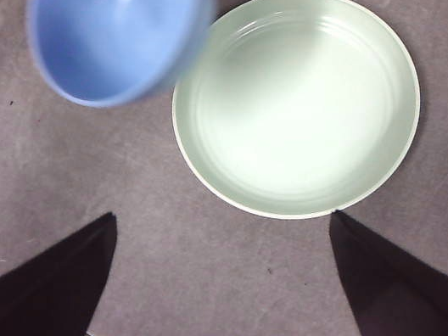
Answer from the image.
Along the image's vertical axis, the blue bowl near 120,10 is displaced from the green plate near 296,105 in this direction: up.
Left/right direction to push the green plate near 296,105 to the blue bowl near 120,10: left.
